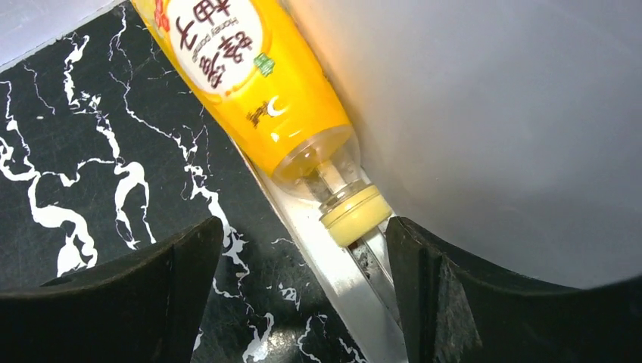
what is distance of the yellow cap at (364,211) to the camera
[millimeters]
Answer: That's 138 millimeters.
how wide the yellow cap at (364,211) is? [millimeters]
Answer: The yellow cap at (364,211): about 16 millimeters.
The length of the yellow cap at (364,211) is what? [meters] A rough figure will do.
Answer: That's around 0.03 meters.
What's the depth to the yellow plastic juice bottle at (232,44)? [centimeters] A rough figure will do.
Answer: It's 14 centimeters away.
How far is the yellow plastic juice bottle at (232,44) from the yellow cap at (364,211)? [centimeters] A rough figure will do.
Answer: Straight line: 9 centimeters.
